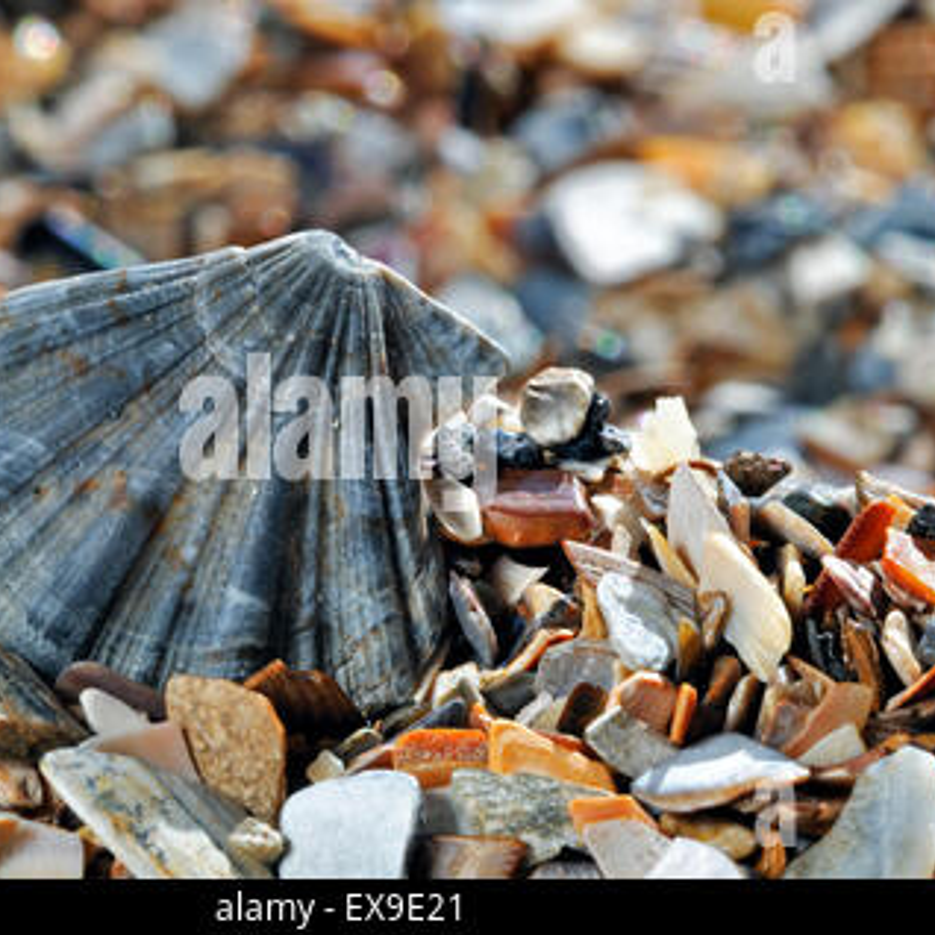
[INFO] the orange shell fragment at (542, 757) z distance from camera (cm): 14
